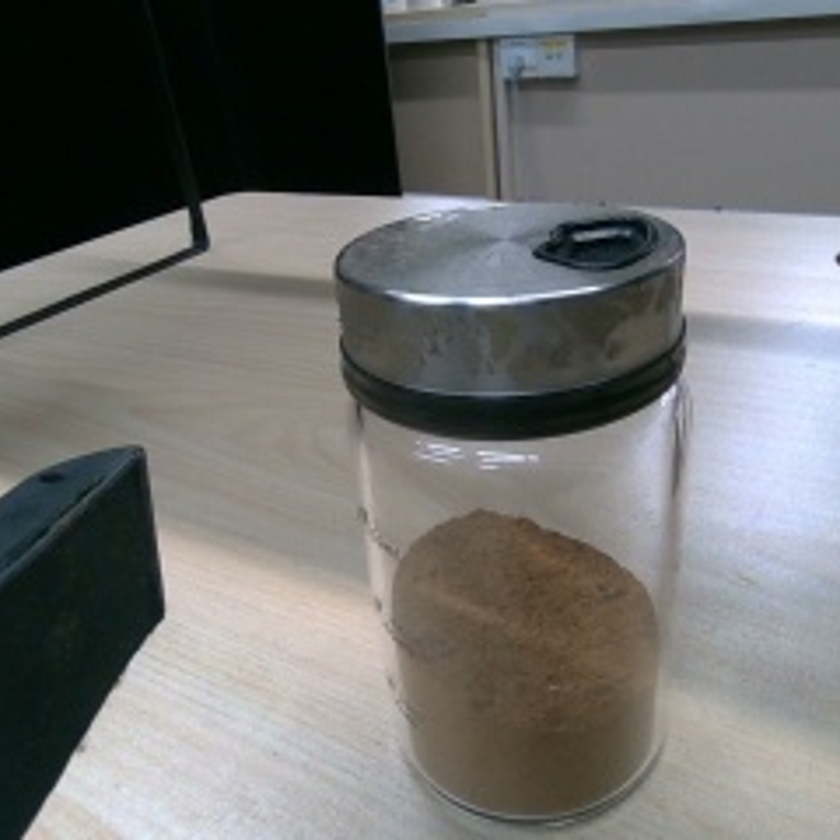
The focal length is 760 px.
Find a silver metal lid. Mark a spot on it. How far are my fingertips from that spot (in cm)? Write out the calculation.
Where the fingertips would meet: at (506, 465), depth ≈ 11.2 cm
Silver metal lid: at (505, 302), depth ≈ 10.0 cm
Forward = object depth - fingertip depth = 10.0 - 11.2 = -1.2 cm
Right of the fingertips ≈ -0.1 cm
Down from the fingertips ≈ -2.2 cm
Total distance = √(forward² + right² + down²) = √((-1.2)² + (-0.1)² + (-2.2)²) = 2.5 cm
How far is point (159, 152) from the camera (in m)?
1.173
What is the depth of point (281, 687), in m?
0.184
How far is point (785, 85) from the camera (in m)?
1.429
